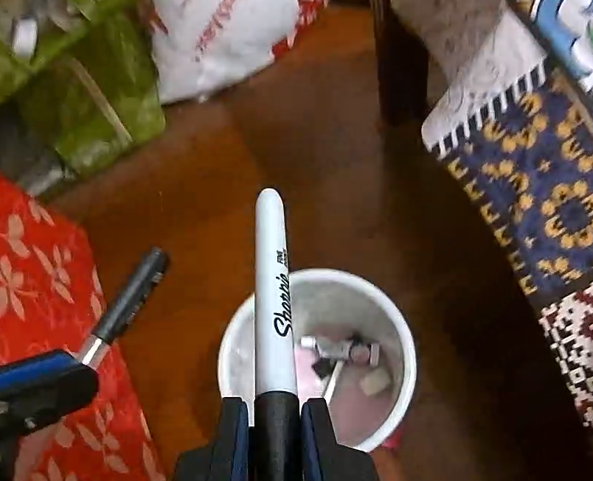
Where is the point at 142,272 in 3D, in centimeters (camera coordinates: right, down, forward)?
(-6.6, 1.3, 18.6)

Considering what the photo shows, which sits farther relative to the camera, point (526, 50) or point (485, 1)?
point (485, 1)

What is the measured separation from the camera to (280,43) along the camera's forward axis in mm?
804

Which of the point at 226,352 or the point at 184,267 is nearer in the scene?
the point at 226,352

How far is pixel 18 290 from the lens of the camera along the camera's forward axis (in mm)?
455

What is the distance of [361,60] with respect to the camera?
78.6 cm

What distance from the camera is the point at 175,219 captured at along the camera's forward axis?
2.376ft

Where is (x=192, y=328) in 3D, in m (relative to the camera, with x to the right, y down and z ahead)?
(-0.152, 0.128, 0.646)

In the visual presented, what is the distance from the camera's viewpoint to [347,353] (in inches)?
22.03

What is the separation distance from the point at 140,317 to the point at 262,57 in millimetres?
512

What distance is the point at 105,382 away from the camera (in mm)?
546

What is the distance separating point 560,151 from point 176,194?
0.62 m

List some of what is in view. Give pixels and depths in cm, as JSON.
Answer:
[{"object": "Sharpie marker", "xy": [275, 322], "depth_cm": 13.1}]

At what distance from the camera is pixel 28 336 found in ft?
1.42

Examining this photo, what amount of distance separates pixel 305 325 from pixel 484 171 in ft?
1.14

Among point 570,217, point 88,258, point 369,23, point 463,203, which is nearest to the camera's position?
point 570,217

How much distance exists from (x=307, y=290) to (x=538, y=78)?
30.7cm

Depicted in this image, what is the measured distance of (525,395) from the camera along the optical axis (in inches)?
20.66
